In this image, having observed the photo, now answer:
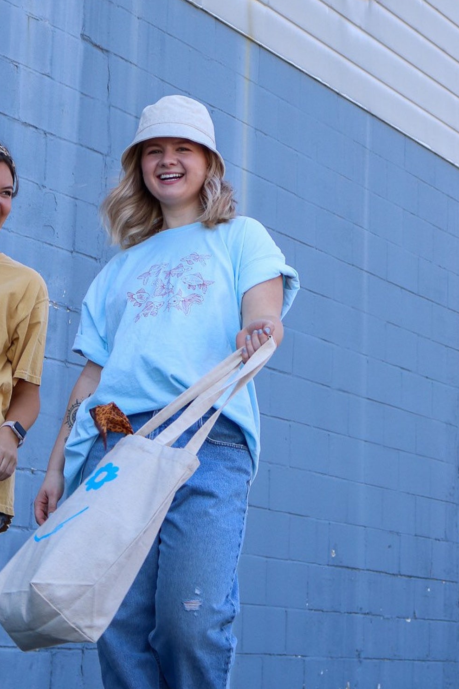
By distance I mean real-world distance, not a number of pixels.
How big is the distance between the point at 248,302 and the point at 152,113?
1.75ft

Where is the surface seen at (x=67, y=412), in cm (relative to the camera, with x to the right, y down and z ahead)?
(-38, 16, 349)

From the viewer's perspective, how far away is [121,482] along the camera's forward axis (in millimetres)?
3051

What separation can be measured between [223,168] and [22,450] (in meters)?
2.30

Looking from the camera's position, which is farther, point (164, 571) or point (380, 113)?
point (380, 113)

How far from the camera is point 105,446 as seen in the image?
132 inches

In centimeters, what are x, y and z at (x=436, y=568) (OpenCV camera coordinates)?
(117, 126, 857)

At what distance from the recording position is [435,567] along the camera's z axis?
855cm

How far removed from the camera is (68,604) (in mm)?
2927

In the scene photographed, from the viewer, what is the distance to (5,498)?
371 centimetres

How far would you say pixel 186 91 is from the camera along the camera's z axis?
6646 millimetres

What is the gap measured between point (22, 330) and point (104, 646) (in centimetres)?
92

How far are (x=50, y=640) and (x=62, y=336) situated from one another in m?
2.85

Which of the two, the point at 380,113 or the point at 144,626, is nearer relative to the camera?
the point at 144,626

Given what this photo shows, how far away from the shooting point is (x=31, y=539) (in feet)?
10.3

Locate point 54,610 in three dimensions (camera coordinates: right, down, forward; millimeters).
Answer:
(-340, 515, 2921)

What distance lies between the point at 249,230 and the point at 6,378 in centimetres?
79

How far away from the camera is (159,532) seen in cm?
328

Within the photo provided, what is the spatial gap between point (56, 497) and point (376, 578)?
466 cm

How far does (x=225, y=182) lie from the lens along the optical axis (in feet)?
11.8

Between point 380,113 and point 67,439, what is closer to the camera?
point 67,439
